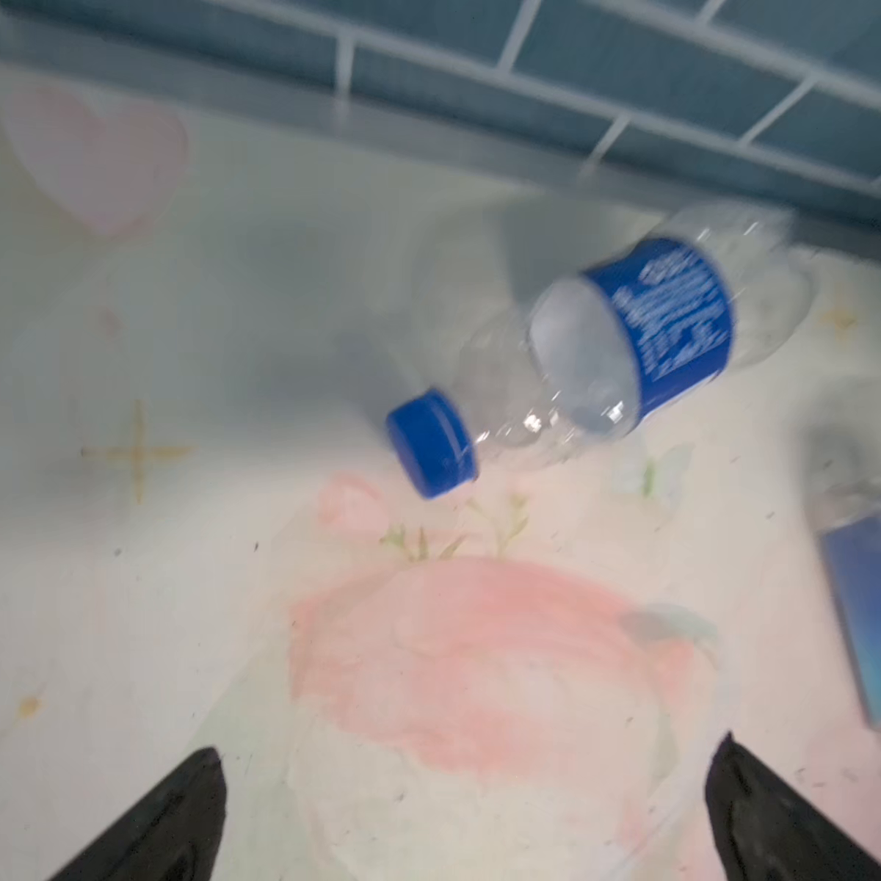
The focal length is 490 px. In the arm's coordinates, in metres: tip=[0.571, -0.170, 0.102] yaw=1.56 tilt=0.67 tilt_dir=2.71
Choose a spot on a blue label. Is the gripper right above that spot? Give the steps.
Blue label: pixel (666, 291)
Where the gripper would land: (381, 667)
Offset right in the image ≈ 0.077 m
Offset up in the image ≈ 0.114 m
Image right, in the arm's axes = (cos(yaw), sin(yaw)) = (cos(1.56), sin(1.56)) = (0.011, 1.000)
Image up, in the arm's axes = (-sin(yaw), cos(yaw)) = (-1.000, 0.011)
Move = offset right × image right + offset up × image up = 0.077 × (0.011, 1.000) + 0.114 × (-1.000, 0.011) = (-0.113, 0.078) m
New position = tip + move = (0.571, -0.170) + (-0.113, 0.078) = (0.458, -0.092) m
Length of the move = √((-0.113)² + 0.078²) = 0.137 m
Lined up (within 0.02 m)? 0.137 ≥ 0.02, so no
